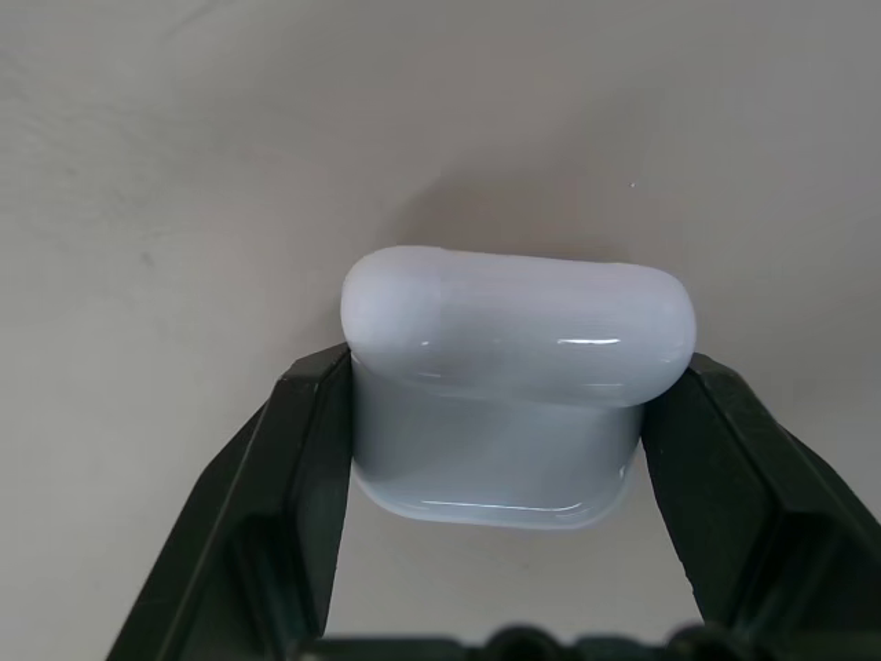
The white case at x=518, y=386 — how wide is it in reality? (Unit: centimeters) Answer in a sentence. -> From the image, the width of the white case at x=518, y=386 is estimated at 4.6 cm.
